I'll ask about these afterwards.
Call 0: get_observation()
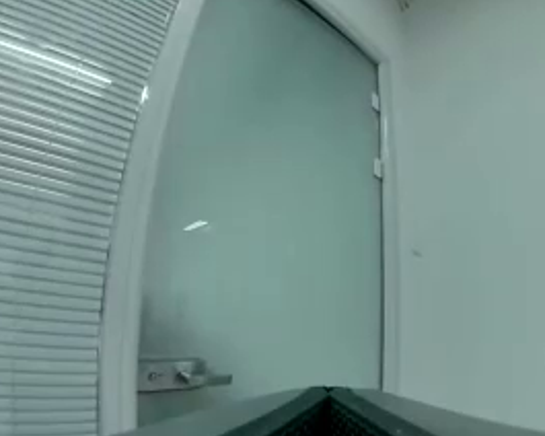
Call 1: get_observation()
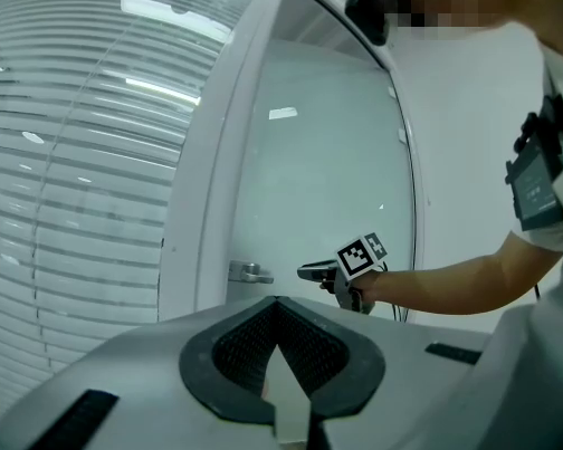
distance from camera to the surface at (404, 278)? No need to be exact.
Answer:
The depth is 27 cm.
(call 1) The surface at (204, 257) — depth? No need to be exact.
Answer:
Close to 17 cm.
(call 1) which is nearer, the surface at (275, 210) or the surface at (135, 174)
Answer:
The surface at (135, 174) is closer.
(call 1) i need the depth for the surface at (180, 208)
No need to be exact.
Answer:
That's 16 cm.
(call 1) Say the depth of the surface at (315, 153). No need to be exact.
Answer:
I'd say 62 cm.
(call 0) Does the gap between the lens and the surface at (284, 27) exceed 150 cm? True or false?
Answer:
false
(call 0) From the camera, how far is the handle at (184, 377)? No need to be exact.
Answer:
I'd estimate 62 cm.
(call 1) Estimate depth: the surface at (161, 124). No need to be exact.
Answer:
Approximately 15 cm.
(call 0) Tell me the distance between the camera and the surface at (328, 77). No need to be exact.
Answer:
Maybe 115 cm.
